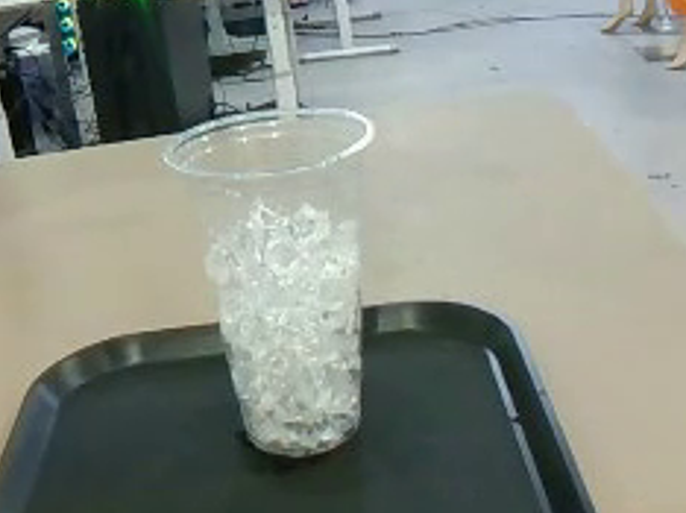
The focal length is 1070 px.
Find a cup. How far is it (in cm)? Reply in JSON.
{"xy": [268, 174], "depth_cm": 42.5}
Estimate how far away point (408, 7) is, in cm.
545.2
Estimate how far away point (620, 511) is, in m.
0.40
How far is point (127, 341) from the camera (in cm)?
57.9
